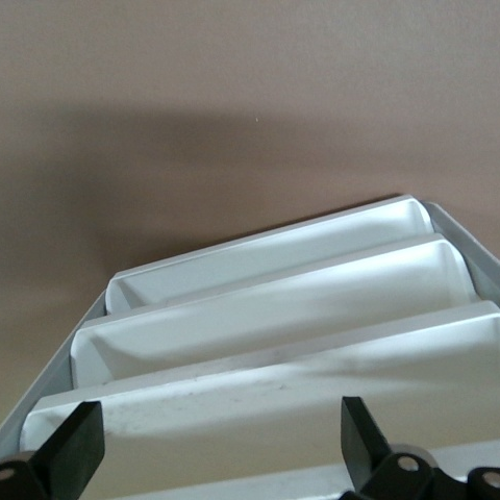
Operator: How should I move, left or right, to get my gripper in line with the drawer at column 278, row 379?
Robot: right
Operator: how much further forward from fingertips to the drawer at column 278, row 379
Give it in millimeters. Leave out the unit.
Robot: 37
